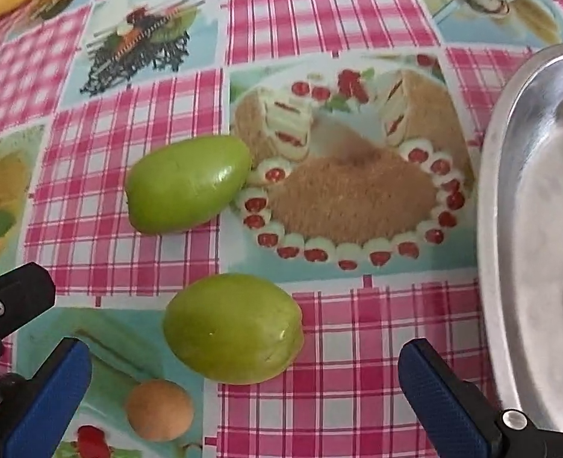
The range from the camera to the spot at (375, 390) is 0.130m.
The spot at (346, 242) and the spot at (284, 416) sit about 0.074m from each other.
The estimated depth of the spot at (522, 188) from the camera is 0.140m.
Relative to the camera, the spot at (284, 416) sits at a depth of 0.131m.
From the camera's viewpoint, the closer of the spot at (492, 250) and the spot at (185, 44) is the spot at (492, 250).
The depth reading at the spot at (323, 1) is 0.200m.
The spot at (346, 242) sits 0.151m from the camera.
